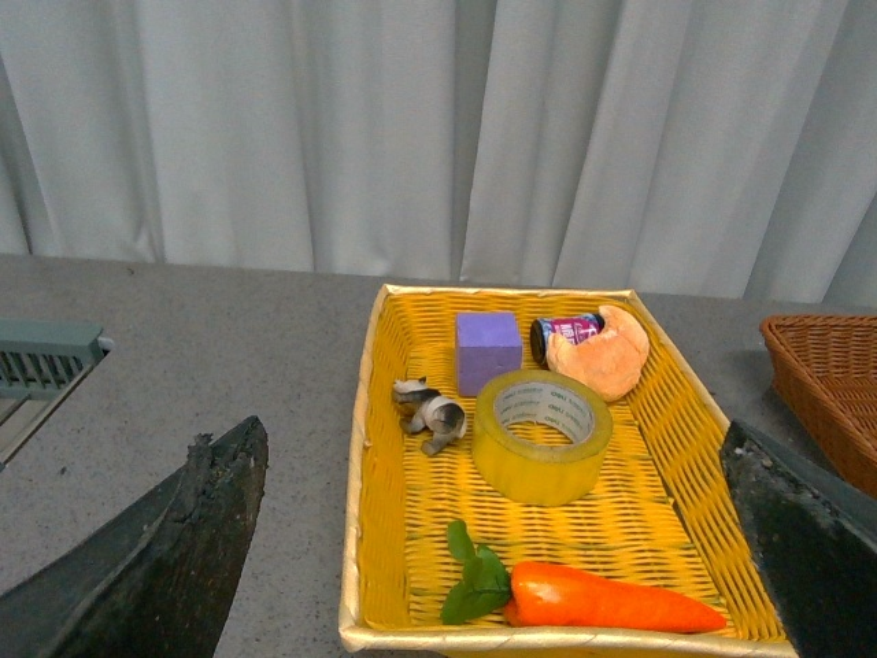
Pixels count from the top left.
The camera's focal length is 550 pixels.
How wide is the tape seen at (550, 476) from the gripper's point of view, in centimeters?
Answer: roughly 10.2 cm
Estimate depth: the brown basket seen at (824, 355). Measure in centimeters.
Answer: The camera is 57.8 cm from the brown basket seen at (824, 355).
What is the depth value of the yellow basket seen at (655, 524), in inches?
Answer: Its depth is about 16.3 in.
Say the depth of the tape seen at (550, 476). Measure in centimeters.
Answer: It's about 40.4 cm away.
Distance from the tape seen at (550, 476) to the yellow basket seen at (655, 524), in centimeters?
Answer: Around 9.2 cm, point to point.
